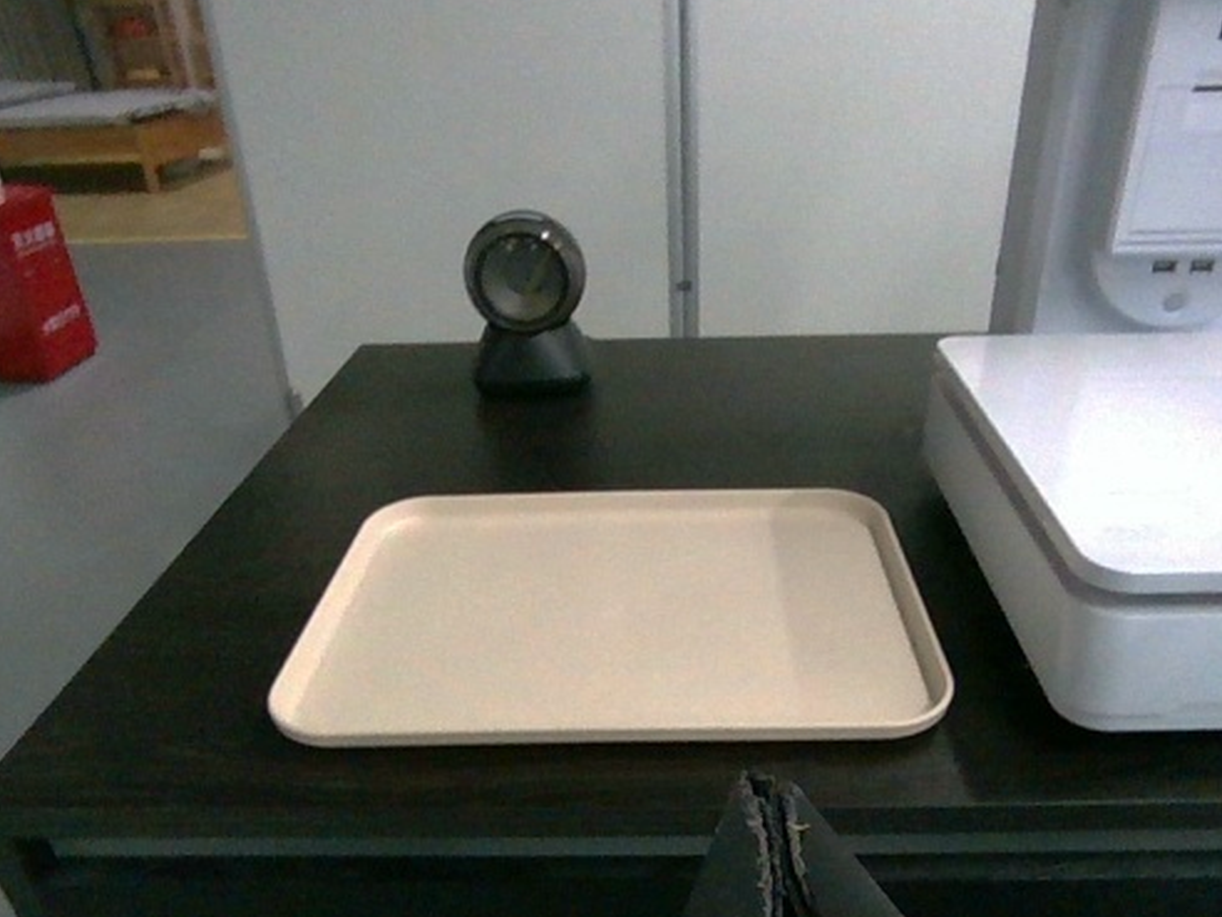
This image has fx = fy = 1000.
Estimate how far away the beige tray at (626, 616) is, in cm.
49.3
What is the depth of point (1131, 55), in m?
0.571
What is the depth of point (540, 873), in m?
0.414
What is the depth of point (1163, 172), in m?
0.592
